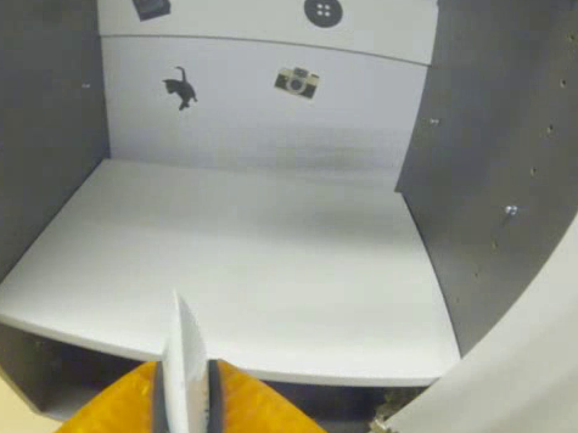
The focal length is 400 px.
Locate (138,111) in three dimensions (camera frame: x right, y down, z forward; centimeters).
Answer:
(-15.9, -13.3, 39.6)

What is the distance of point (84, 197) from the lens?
338 mm

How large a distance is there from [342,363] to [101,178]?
0.303 metres

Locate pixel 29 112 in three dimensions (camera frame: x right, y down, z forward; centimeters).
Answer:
(-18.9, -9.2, 24.3)

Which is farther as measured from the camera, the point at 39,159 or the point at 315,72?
the point at 315,72

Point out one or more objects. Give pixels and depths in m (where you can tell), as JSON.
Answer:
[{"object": "white back panel", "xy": [264, 86], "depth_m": 0.386}, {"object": "thin white plate", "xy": [185, 367]}, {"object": "hinge", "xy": [383, 429], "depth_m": 0.278}, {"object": "higher white shelf", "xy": [264, 7], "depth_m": 0.336}]

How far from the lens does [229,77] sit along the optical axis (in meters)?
0.378

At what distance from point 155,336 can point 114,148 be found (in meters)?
0.287

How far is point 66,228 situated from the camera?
0.972 feet

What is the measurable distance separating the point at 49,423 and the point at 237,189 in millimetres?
424

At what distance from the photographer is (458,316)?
0.262 m

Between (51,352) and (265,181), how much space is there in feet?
0.962

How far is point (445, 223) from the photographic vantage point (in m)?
0.310

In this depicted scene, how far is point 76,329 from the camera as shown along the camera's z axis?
217mm

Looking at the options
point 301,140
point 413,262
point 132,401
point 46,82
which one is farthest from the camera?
point 301,140

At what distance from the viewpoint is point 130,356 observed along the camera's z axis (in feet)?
0.726

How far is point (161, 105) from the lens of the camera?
39.4 cm

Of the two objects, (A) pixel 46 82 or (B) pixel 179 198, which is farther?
(B) pixel 179 198
